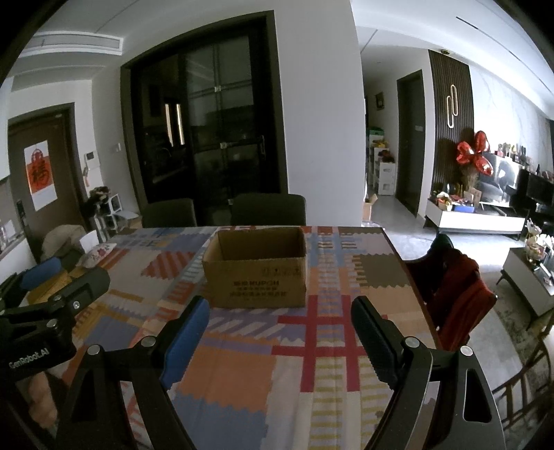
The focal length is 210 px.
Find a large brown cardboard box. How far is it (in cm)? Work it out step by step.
Pixel: (251, 268)
Edge pixels: (203, 267), (306, 267)
Size in pixels = 306 - 203 = 103 px
True size ≈ 22.7 cm
Depth = focal length · true size / size in pixels = 210 · 22.7 / 103 = 46.3 cm
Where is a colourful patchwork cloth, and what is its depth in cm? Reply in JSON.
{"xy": [285, 377], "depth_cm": 34.6}
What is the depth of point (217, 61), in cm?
125.2
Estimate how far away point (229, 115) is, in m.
1.491
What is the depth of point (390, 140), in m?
3.212
